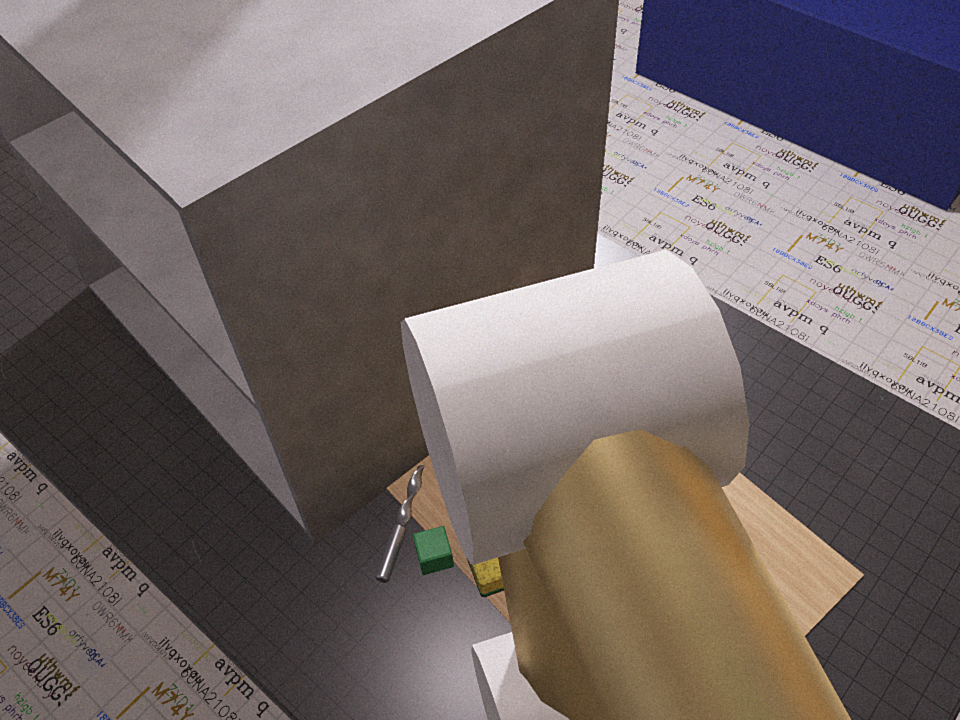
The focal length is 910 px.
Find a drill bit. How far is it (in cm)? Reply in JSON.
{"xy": [399, 528], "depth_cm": 73.4}
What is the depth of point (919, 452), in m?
0.774
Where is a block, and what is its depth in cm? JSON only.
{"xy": [433, 550], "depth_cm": 70.5}
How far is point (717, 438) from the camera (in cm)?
33.7
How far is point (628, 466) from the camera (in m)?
0.321
